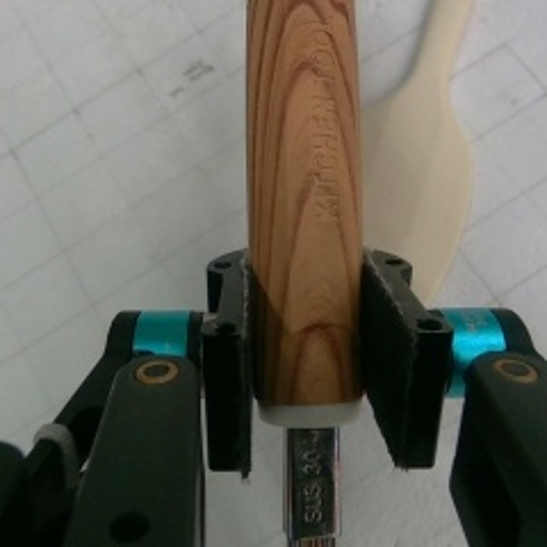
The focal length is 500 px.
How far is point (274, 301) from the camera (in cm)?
7.8
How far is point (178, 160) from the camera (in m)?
0.150
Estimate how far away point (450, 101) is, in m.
0.141
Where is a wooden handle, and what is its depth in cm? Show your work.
Location: (301, 37)
Endpoints: (249, 202), (358, 202)
Size in pixels = 358 - 249 = 109 px
True size ≈ 1.8 cm
Depth = focal length · true size / size in pixels = 500 · 1.8 / 109 = 8.3 cm
